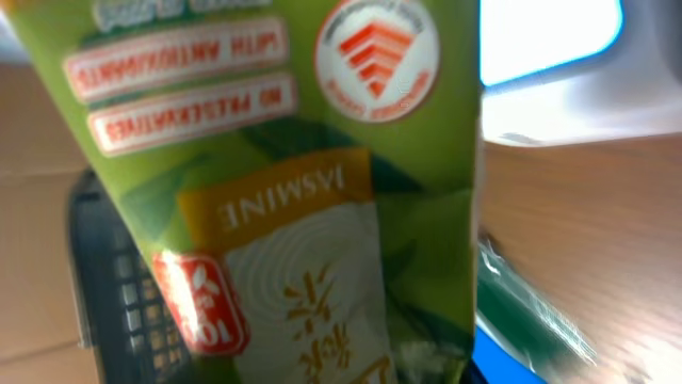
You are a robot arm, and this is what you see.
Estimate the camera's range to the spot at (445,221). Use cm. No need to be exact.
Roughly 7 cm.
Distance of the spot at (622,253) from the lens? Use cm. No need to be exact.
Roughly 16 cm.
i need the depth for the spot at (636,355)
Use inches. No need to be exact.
Roughly 6 in.
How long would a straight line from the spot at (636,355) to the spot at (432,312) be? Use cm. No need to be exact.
Roughly 16 cm.
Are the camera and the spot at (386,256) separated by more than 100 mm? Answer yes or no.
No.
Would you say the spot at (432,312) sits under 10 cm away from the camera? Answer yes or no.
Yes.
